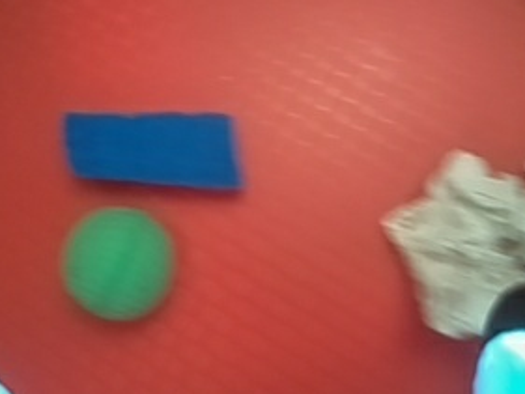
<question>How much is the width of the blue sponge?</question>
<answer>2.8 centimeters</answer>
<question>check: width of the green ball < 2 centimeters? Reply YES or NO.</question>
<answer>NO</answer>
<question>how long is the thing, the blue sponge</question>
<answer>6.8 centimeters</answer>
